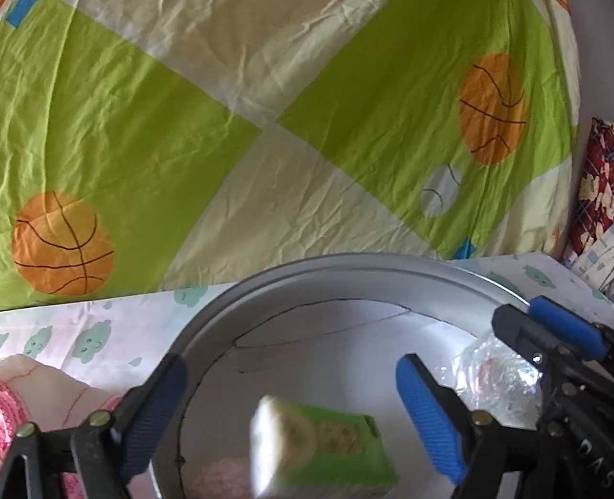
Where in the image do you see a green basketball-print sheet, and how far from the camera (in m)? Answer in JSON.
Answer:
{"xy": [249, 119], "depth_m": 0.250}

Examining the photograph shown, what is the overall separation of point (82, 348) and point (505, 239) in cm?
60.0

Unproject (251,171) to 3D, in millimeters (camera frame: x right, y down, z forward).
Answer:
(-55, -79, 285)

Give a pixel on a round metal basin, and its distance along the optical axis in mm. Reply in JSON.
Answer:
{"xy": [347, 262], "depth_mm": 260}

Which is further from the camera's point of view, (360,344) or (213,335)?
(360,344)

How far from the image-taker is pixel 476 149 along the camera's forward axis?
1.063ft

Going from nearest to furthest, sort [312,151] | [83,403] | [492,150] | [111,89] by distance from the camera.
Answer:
[83,403] → [111,89] → [312,151] → [492,150]

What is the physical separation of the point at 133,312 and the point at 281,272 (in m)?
0.19

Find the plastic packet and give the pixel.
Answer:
(489, 378)

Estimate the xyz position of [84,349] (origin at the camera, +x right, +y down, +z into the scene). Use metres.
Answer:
(-0.232, 0.099, 0.227)

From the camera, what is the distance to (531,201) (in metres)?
0.37

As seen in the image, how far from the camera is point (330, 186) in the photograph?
12.64 inches

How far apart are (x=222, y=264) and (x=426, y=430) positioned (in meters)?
0.29

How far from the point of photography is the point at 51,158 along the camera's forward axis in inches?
7.67

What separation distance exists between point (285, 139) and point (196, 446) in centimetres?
27.2

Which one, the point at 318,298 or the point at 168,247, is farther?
the point at 168,247

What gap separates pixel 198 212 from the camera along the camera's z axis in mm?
291

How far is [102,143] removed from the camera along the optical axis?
210 mm

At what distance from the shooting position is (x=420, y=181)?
335mm

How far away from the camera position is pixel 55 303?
28.0cm

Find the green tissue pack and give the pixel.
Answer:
[322,455]
